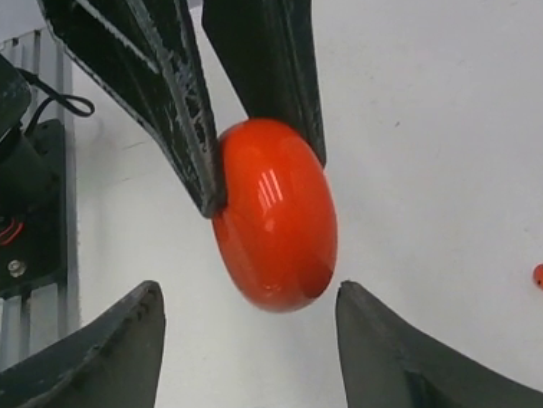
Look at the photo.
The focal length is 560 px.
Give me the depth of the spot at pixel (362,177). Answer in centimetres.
About 42.1 centimetres from the camera.
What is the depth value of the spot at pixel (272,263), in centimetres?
The depth is 12.5 centimetres.
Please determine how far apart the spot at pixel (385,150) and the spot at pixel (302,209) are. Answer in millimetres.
My estimate is 325 millimetres.
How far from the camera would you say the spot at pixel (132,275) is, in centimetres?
The depth is 40.5 centimetres.
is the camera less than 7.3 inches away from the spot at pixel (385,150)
no
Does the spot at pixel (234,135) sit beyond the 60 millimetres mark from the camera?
yes
